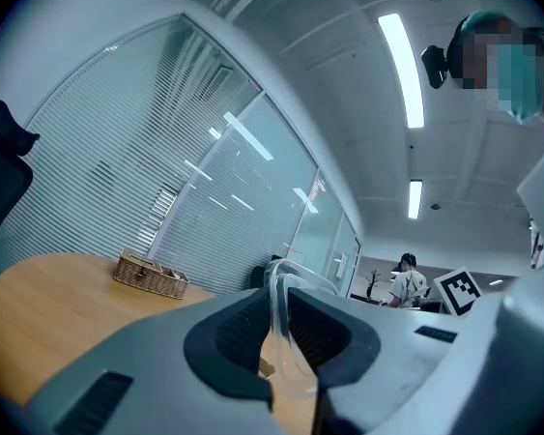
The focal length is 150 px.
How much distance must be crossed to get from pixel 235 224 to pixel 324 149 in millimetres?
1741

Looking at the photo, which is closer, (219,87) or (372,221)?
(219,87)

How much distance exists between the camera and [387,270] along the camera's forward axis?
4.000 meters

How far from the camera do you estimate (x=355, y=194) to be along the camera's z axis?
9.943 ft

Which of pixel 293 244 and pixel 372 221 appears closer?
pixel 293 244

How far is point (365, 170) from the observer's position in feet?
8.644

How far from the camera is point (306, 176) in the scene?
1684 mm

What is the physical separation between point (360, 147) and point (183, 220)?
2929 millimetres

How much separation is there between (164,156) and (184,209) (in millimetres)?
341

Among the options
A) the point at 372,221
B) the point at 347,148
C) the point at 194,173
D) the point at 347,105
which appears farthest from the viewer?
the point at 372,221

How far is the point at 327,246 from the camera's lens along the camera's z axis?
7.243ft

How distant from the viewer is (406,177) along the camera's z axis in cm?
225.2

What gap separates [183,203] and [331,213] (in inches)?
81.13

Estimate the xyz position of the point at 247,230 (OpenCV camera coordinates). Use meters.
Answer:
(-0.195, 0.105, 1.166)

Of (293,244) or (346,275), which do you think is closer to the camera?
(293,244)

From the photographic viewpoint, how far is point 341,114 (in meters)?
1.946

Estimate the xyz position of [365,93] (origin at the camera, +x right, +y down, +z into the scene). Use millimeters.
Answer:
(1341, -1814, 1502)

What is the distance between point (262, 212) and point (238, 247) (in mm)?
364

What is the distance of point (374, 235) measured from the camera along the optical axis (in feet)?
12.525

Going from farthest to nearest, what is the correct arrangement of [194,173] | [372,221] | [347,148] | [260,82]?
[372,221], [347,148], [260,82], [194,173]

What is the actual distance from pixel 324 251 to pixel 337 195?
38.61 inches

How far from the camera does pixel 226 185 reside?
1.016 meters

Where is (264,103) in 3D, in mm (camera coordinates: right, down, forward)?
(-81, -1079, 1185)
